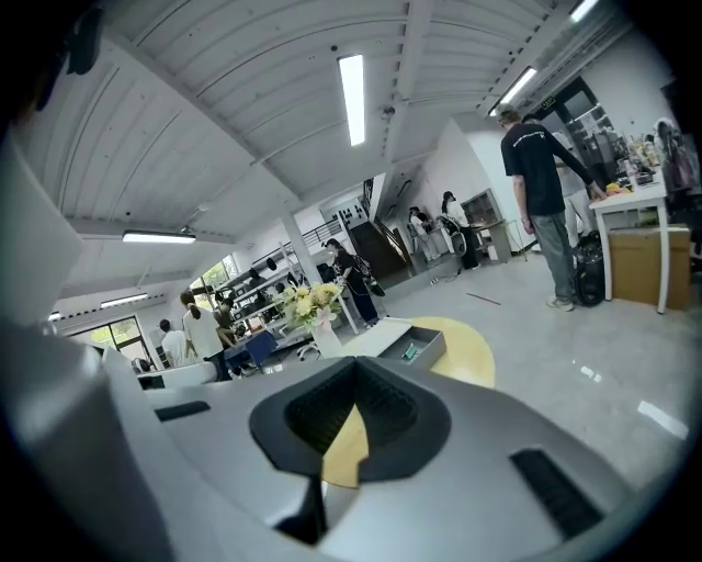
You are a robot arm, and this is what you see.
### Work out how far the box at column 415, row 349 is from pixel column 265, row 135. Measure in m. A rough figure will do. Tell me briefly.
Straight line: 2.5 m.

### Pixel column 265, row 165 is how far from the camera in m? A rough figure will do. Tell me briefly.
1.8 m, roughly.

### Based on this photo, what's the distance between pixel column 399, row 302 and pixel column 328, row 347 in m? A rough figure will do. Tell me briefly.
It comes to 2.8 m.

### between pixel column 328, row 347 and the box at column 415, row 349 which is further from camera
Tell me briefly.
Pixel column 328, row 347 sits farther back.

### Of pixel column 399, row 302 and pixel column 455, row 358, which is a longer way from the camera? Tell me briefly.
pixel column 399, row 302

### Give me the range from the camera to pixel column 265, row 135. Measure in m. A rough figure will do. Tell me briefly.
It's roughly 1.4 m from the lens.

